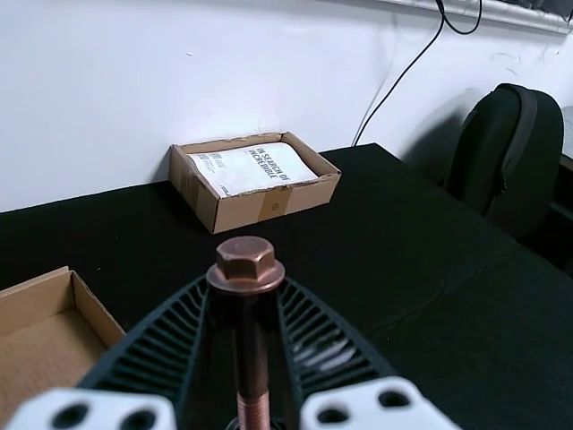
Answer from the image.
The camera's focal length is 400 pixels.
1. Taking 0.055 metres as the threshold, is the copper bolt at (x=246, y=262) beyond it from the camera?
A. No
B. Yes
B. Yes
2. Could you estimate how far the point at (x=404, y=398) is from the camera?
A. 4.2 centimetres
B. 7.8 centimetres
B. 7.8 centimetres
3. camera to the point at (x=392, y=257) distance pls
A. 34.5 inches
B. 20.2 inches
B. 20.2 inches
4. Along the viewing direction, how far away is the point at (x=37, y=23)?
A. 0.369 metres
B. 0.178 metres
A. 0.369 metres
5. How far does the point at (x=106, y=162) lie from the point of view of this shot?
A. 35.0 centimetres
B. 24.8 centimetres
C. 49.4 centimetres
C. 49.4 centimetres
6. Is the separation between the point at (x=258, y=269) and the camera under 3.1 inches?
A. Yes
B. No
B. No
